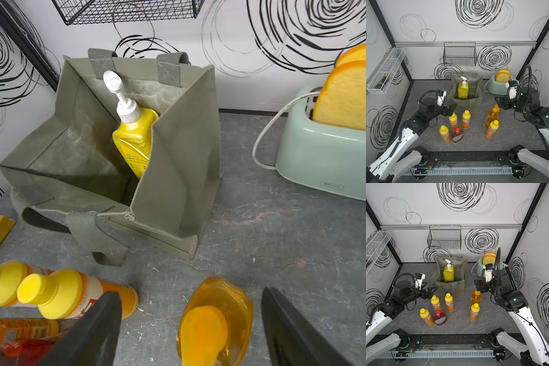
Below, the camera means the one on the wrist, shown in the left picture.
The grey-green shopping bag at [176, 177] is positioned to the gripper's left.
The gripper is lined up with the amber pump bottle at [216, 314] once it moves 19 mm to the right and 69 mm down.
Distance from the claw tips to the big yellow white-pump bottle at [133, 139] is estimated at 293 mm.
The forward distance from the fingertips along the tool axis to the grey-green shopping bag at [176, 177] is 215 mm.
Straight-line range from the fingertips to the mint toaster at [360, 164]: 388 mm.
